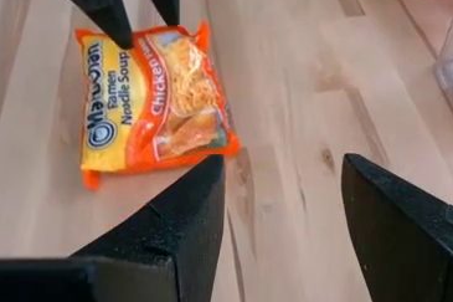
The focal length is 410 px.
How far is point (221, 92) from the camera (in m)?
0.333
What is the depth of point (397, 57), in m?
0.390
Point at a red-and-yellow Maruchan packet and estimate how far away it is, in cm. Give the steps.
Position in the image: (155, 123)
Opposite edges: (85, 109), (225, 102)
Apparent size = sqrt((225 - 85)^2 + (109 - 102)^2) = 140 px
True size: about 10.5 cm
Distance = focal length * true size / apparent size = 410 * 10.5 / 140 = 30.8 cm
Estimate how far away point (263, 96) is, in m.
0.353
